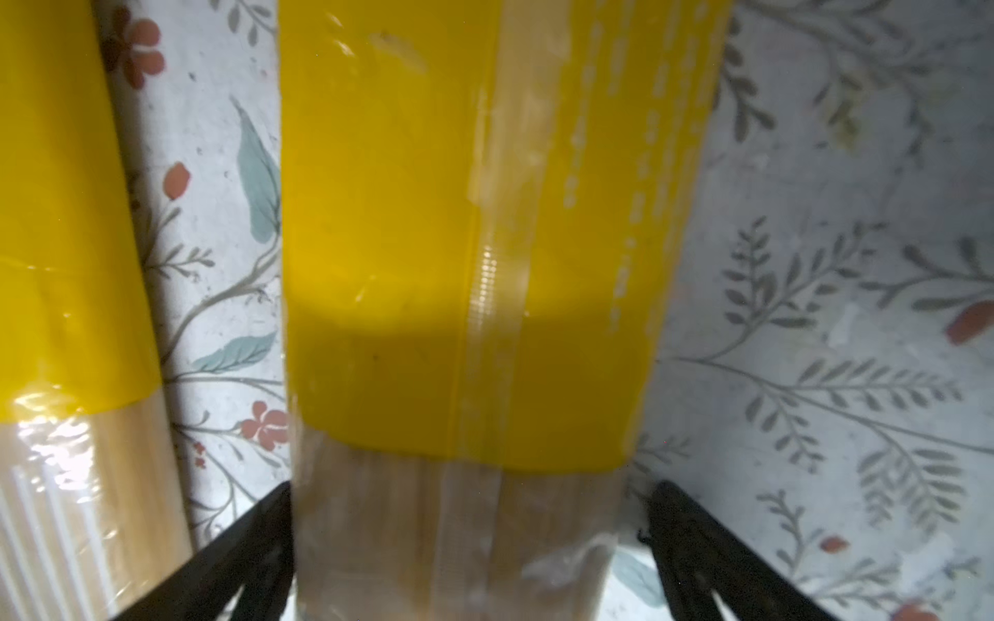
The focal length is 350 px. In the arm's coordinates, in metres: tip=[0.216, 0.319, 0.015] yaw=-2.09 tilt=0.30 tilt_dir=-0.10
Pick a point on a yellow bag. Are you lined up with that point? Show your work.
Yellow bag: pixel (430, 242)
Where the gripper would land: (475, 501)
Error right in the picture ≈ -0.004 m
Error up in the picture ≈ 0.066 m
Picture right, in the arm's axes = (cos(yaw), sin(yaw)) = (cos(-2.09), sin(-2.09)) = (-0.496, -0.868)
Picture up, in the arm's axes = (-sin(yaw), cos(yaw)) = (0.868, -0.496)
Move = error right × picture right + error up × picture up = -0.004 × (-0.496, -0.868) + 0.066 × (0.868, -0.496) = (0.059, -0.029) m
Target = tip + move = (0.216, 0.319) + (0.059, -0.029) = (0.275, 0.290) m
Length of the move = √(0.059² + (-0.029)²) = 0.066 m
Lined up (within 0.02 m)? 0.066 ≥ 0.02, so no
